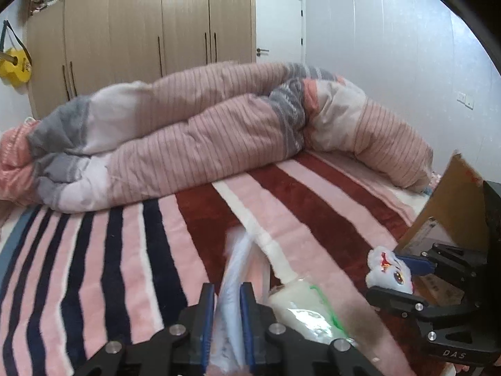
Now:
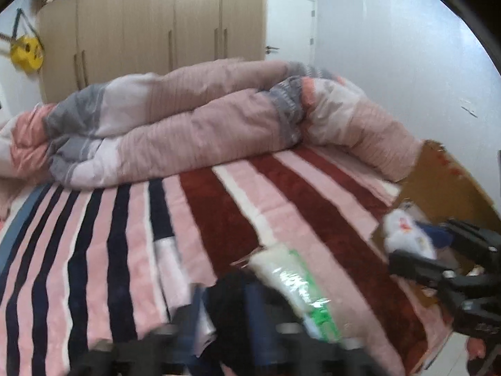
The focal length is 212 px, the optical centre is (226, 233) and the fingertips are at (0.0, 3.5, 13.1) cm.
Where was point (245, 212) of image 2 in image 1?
[255, 238]
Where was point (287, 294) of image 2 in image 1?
[309, 336]
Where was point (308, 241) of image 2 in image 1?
[326, 269]
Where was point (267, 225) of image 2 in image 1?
[281, 254]
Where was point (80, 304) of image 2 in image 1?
[79, 352]
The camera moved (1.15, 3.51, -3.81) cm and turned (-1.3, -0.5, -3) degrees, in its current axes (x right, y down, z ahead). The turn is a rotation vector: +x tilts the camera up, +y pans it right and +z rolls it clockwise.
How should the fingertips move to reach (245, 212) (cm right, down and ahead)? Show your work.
Same point in image 1: (255, 238)
Lens distortion: small
Corrected for the turn = (255, 238) rotated by (1.3, 0.5, 3) degrees = (257, 235)
Disparity in y = 235 − 212 = 23 px
Pixels from centre = 235 − 233 = 2 px
Depth = (focal length × move down − pixels from centre × move ahead) ÷ disparity = (212 × 3.51 − 2 × (-3.81)) ÷ 23 = (744.12 − (-7.62)) ÷ 23 = 751.74 ÷ 23 = 32.7 cm
Right of the camera ≈ 3.0 cm
Down from the camera ≈ -3.4 cm
From the fingertips = (right, down, depth) − fingertips = (3.0, -3.4, 32.7) − (0.0, 3.5, 13.1) = (3.0, -6.9, 19.6) cm
Between the fingers? no
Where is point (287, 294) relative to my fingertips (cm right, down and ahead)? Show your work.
Same point in image 1: (309, 336)
Lens distortion: too large to triangulate
Estimated depth ≈ 19.7 cm
Right of the camera ≈ 6.0 cm
Down from the camera ≈ 6.0 cm
From the fingertips = (right, down, depth) − fingertips = (6.0, 6.0, 19.7) − (0.0, 3.5, 13.1) = (6.0, 2.5, 6.6) cm
Between the fingers? no
